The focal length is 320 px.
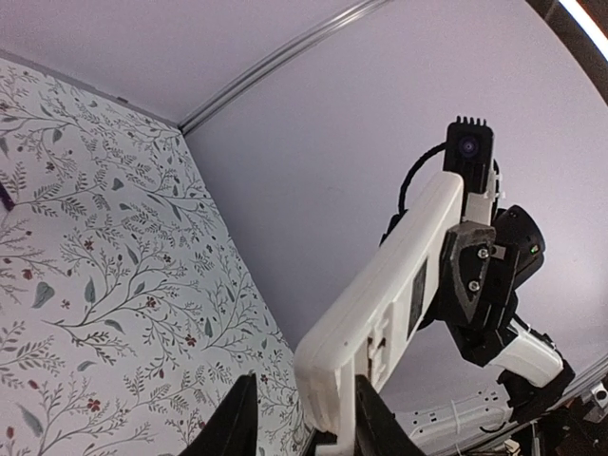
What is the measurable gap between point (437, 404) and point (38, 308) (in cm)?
75.1

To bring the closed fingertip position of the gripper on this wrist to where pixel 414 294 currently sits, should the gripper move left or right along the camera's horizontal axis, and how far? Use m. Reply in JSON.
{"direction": "right", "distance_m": 0.042}

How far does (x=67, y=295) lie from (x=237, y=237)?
0.483 meters

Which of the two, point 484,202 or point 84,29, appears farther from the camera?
point 84,29

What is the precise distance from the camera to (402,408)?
63.3 cm

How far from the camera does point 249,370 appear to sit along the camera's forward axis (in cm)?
47.3

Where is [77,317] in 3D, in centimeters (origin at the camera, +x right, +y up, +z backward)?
(-22.4, -9.4, -26.2)

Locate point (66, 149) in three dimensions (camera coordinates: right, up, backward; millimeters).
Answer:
(-316, 99, -350)

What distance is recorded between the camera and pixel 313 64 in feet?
2.311

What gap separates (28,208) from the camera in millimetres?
260

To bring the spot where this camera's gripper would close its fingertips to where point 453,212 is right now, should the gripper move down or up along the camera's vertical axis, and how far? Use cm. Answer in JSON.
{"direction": "up", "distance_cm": 5.8}

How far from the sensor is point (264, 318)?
61.1 cm

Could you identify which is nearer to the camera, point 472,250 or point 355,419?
point 355,419

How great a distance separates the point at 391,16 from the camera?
0.656 metres

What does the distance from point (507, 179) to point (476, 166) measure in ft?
1.612

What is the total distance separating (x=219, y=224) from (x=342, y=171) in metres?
0.280

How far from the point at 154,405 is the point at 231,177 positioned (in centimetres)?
55.4

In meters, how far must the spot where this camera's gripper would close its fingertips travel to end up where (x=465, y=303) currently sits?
0.118

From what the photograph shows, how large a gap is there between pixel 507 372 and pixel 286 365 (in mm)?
397

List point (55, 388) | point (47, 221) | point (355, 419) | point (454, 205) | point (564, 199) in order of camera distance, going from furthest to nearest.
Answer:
1. point (564, 199)
2. point (47, 221)
3. point (55, 388)
4. point (454, 205)
5. point (355, 419)

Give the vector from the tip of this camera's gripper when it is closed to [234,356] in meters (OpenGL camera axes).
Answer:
(-0.102, -0.151, -0.366)

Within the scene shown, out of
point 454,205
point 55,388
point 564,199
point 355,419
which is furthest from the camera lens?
point 564,199

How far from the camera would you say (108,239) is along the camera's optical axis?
0.358 metres

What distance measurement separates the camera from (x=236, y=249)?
0.668 meters

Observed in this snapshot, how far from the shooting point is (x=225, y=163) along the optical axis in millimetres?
755

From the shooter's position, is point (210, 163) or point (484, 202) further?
point (210, 163)

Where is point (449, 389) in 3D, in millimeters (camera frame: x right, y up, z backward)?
(331, -371, -605)
